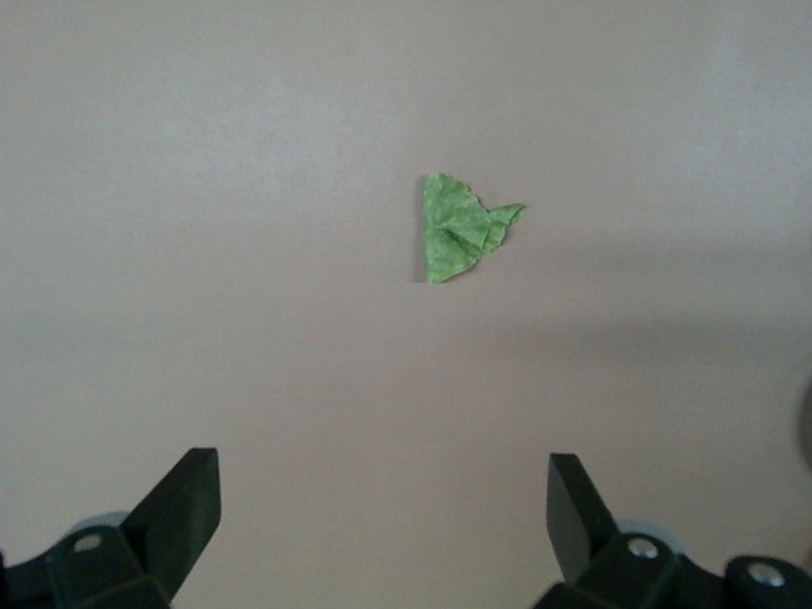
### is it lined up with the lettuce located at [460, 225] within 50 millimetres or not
nope

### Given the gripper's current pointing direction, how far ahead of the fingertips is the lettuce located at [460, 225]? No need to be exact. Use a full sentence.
The remaining forward travel before the fingers are even with the lettuce located at [460, 225] is 43 centimetres.

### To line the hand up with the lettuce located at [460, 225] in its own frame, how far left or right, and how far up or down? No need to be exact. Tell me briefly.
Go 5 centimetres to the right and 7 centimetres up.

